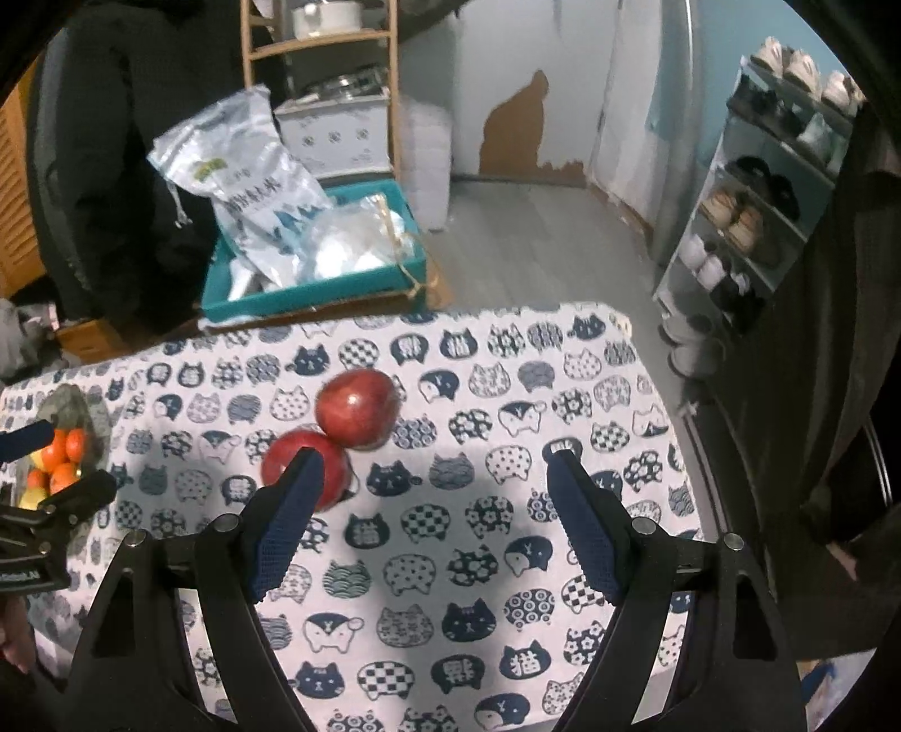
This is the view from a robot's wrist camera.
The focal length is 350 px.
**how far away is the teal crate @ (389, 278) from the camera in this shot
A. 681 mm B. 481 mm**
B

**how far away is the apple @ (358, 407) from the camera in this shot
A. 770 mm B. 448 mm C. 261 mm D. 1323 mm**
C

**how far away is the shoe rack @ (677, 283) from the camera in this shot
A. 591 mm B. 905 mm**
B

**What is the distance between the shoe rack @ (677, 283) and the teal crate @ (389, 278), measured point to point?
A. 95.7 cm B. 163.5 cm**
A

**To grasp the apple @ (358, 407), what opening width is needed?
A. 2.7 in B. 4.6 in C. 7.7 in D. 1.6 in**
A

